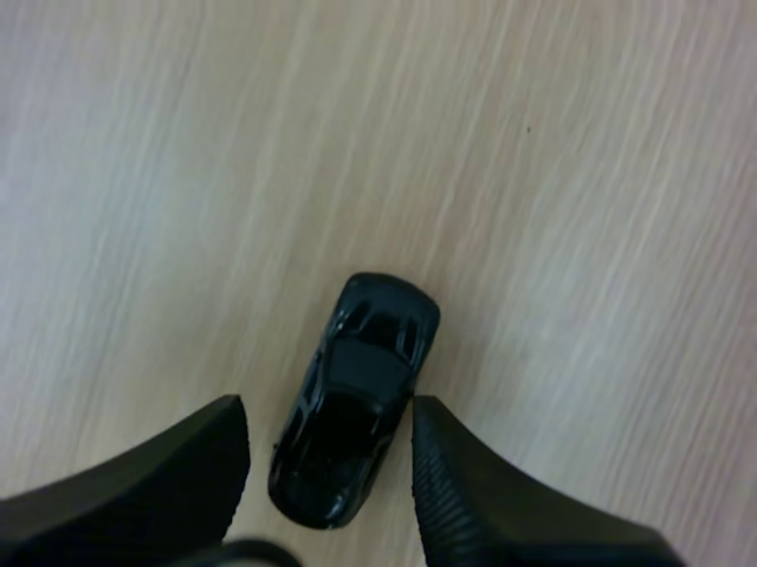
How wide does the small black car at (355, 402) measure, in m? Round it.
Around 0.03 m across.

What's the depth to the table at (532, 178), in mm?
Roughly 130 mm.

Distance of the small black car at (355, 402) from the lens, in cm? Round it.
12 cm, roughly.

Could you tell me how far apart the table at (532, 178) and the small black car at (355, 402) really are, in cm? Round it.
About 8 cm, straight-line.

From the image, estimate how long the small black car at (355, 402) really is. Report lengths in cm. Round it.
It's 7 cm long.

